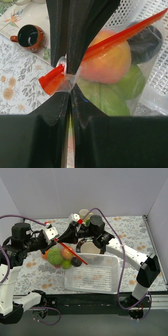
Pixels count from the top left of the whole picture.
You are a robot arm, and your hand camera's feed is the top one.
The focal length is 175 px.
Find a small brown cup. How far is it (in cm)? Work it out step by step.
Location: (27, 37)
Opposite edges: (19, 30), (44, 45)
Apparent span = √((44 - 19)² + (45 - 30)²) = 29 px
Real span ≈ 9.0 cm
Distance = focal length · real span / apparent span = 175 · 9.0 / 29 = 54.3 cm
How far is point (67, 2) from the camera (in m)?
0.12
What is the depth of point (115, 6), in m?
0.15
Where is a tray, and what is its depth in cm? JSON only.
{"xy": [9, 22], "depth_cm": 62.5}
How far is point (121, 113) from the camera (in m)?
0.23
